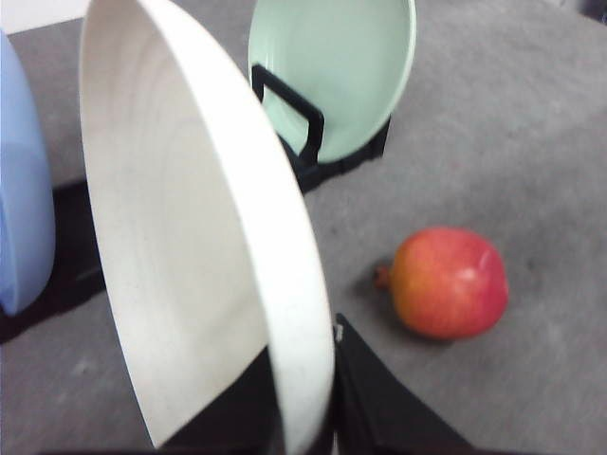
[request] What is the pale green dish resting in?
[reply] The pale green dish is resting in a black rack.
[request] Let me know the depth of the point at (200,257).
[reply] 18.9 cm
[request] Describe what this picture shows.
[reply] A white dish is close to the camera, with a blue dish and a pale green dish in a black rack behind it and a red pomegranate on a grey surface.
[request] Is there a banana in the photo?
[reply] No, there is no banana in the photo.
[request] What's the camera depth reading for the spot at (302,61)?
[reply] 44.4 cm
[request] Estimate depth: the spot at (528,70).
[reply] 57.8 cm
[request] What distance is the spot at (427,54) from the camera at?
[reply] 59.7 cm
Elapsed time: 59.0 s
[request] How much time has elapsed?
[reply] 59.0 seconds have elapsed.
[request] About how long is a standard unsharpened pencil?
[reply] About 19 centimetres
